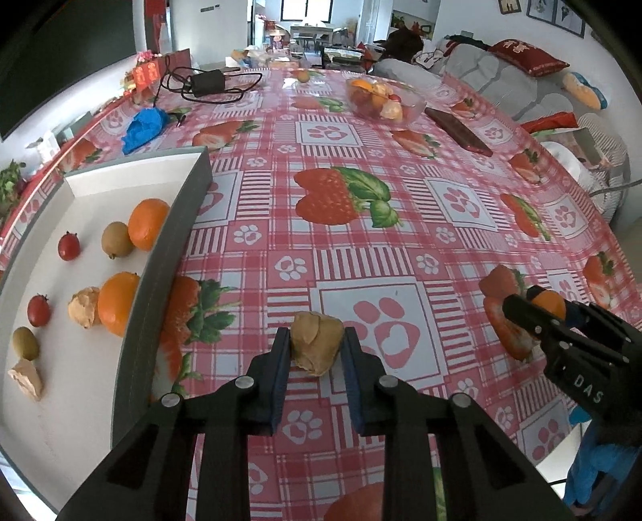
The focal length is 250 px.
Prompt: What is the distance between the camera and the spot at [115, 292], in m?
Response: 0.097 m.

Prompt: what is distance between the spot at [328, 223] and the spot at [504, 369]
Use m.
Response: 0.166 m.

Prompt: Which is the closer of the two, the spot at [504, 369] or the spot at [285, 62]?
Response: The spot at [504, 369].

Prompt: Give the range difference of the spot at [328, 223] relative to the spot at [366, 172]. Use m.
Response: -0.041 m.

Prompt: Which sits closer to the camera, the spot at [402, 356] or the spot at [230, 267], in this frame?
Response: The spot at [402, 356].

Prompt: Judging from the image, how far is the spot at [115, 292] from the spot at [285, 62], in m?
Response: 1.005 m.

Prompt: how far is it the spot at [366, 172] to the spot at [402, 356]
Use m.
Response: 0.169 m.

